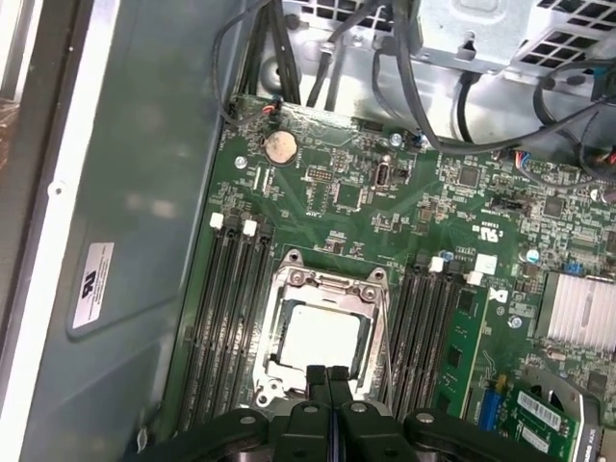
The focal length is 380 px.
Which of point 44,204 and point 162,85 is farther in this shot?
point 162,85

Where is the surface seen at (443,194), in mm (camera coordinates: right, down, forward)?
(89, -26, 246)

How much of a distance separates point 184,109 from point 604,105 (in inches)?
9.45

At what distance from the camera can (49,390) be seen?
123 millimetres

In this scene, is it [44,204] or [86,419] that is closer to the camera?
[44,204]

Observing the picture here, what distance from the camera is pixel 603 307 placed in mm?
237

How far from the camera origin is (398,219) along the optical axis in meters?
0.245

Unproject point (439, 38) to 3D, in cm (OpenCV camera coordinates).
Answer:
(5.8, -8.5, 16.5)

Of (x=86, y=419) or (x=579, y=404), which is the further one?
(x=579, y=404)

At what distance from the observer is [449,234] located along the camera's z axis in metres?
0.245

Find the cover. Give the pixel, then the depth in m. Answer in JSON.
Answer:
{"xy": [327, 281], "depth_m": 0.239}

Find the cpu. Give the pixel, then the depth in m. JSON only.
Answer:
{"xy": [322, 337], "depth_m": 0.236}

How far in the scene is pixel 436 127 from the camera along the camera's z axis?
0.259m

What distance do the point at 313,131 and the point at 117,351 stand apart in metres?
0.167

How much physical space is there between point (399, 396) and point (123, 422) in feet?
0.531

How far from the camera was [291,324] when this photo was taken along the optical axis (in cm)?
23.6

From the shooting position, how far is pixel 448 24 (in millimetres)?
165

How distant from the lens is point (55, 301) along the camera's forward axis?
0.322ft

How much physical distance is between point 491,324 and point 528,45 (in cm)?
17.7
